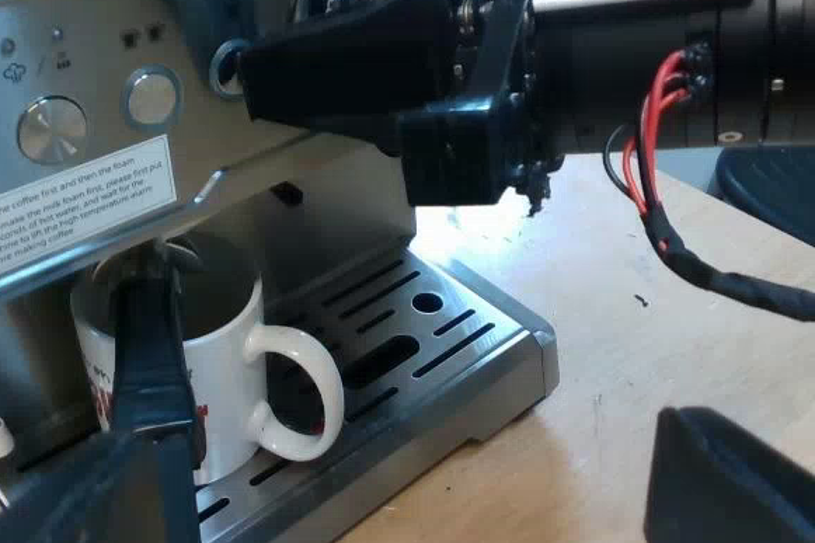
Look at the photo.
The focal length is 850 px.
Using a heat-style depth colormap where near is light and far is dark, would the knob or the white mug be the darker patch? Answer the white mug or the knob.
the white mug
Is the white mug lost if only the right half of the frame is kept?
yes
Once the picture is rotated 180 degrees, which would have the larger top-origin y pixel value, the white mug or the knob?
the knob
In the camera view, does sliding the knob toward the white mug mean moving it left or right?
right
